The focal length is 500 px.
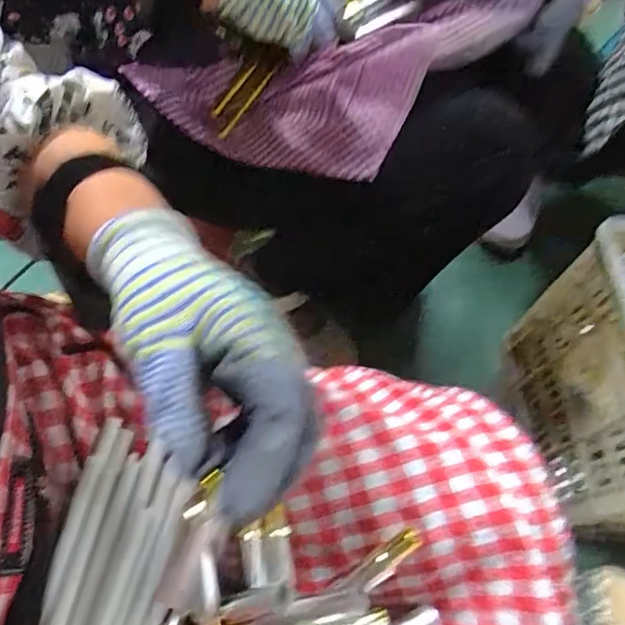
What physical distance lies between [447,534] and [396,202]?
0.31 m

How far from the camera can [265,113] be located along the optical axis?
44.8cm

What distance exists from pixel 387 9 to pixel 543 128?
19.7 centimetres

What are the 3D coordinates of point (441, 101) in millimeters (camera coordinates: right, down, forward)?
(108, -186, 459)

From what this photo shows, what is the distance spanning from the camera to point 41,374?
0.974 ft

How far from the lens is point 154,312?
204mm

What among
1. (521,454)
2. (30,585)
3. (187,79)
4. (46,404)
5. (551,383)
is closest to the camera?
(30,585)

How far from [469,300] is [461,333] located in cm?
6.1

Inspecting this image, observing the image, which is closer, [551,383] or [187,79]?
[187,79]

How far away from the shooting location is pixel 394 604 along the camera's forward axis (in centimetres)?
29.4

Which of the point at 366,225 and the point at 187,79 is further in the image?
the point at 366,225

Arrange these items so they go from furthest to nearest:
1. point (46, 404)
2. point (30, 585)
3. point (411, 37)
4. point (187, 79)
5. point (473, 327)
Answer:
point (473, 327), point (187, 79), point (411, 37), point (46, 404), point (30, 585)

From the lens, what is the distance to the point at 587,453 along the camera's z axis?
62.7cm

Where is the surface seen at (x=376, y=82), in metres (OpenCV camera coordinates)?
(0.047, -0.184, 0.407)

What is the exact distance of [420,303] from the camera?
771 millimetres

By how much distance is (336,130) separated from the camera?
0.42 metres

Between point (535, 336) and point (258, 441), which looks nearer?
point (258, 441)

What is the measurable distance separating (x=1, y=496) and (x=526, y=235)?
857 millimetres

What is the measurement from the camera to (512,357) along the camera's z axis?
79.0 centimetres

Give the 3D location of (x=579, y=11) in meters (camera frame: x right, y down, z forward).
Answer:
(0.198, -0.230, 0.414)

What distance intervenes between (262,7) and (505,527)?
40.5 centimetres

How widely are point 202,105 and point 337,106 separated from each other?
0.13m

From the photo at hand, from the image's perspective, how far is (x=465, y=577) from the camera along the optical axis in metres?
0.29
